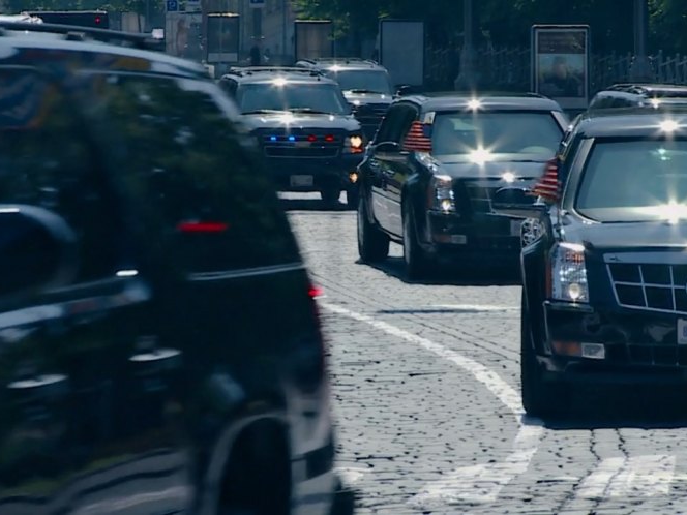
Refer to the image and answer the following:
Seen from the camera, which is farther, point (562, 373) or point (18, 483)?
point (562, 373)

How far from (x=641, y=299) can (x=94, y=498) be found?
248 inches

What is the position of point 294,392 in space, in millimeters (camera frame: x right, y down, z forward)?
(-131, 361, 5722)

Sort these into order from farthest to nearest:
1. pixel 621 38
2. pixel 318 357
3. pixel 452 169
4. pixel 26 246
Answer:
1. pixel 621 38
2. pixel 452 169
3. pixel 318 357
4. pixel 26 246

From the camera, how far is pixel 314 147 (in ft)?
97.2

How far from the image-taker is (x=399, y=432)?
10.6m

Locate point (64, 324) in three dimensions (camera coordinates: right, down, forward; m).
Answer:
(-0.59, 0.14, 4.51)

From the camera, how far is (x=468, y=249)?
19105mm

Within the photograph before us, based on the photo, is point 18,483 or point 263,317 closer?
point 18,483

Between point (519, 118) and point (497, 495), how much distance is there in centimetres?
1181

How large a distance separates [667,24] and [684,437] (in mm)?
41306

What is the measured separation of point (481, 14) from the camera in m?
63.3

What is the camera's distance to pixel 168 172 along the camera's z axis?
17.3 ft

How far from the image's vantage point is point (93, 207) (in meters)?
4.83

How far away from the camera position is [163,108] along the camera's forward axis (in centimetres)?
543

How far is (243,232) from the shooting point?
223 inches

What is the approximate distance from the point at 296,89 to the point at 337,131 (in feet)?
5.56

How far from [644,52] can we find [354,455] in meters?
30.8

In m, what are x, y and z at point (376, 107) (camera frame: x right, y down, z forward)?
(0.64, -2.96, 42.16)

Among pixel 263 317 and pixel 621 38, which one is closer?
pixel 263 317

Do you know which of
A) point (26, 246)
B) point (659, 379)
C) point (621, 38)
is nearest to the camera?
point (26, 246)

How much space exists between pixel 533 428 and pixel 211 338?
18.5ft

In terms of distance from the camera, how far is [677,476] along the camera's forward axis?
30.0 feet
